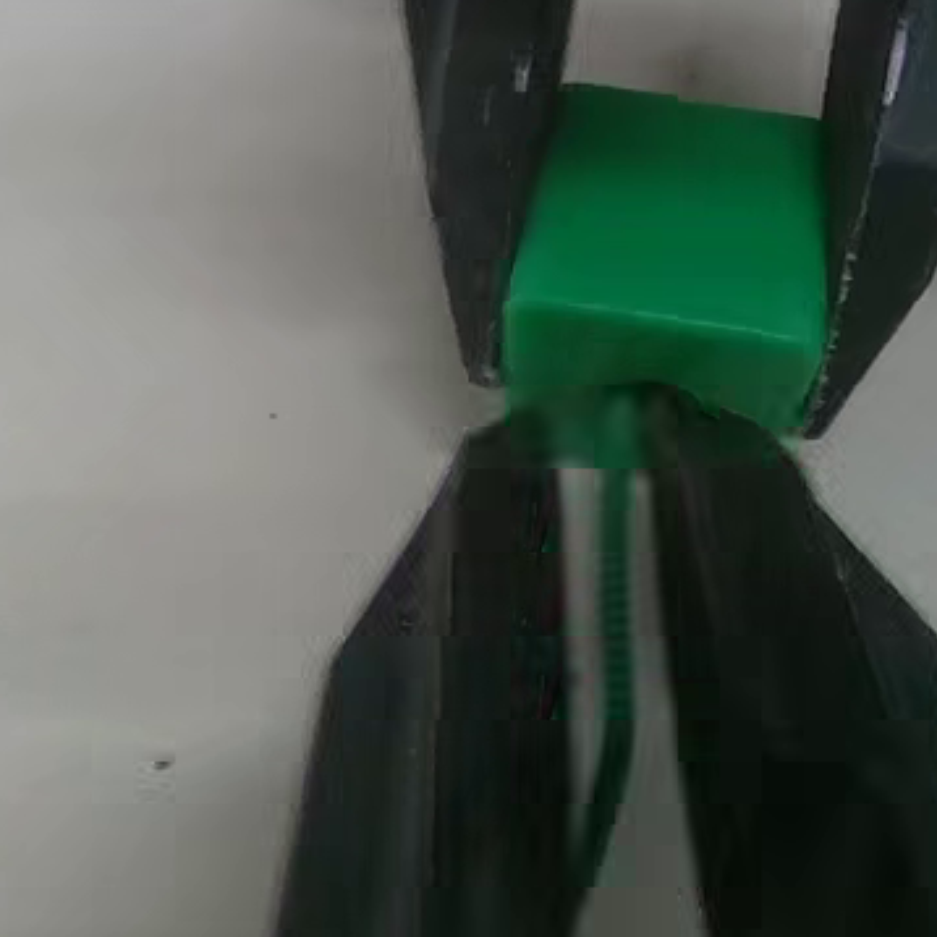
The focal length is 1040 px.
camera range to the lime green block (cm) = 8.9
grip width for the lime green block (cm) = 2.6
